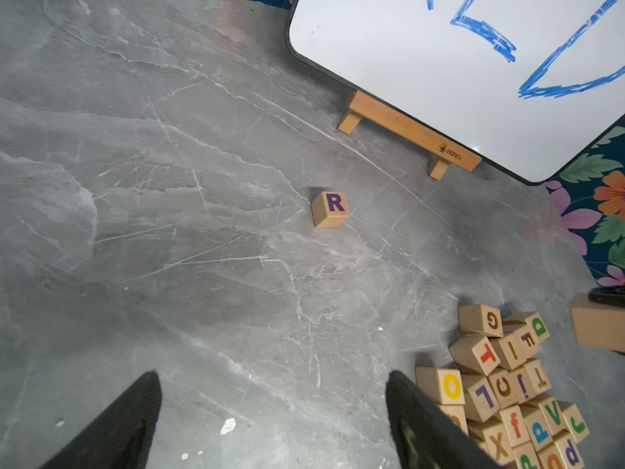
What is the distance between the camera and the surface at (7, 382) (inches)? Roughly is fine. 6 inches
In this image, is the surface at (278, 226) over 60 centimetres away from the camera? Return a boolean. false
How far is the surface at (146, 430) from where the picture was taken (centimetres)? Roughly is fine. 6 centimetres
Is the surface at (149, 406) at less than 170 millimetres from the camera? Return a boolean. true
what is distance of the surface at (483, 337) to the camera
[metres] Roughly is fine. 0.32 metres
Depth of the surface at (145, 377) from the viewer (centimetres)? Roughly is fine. 7 centimetres
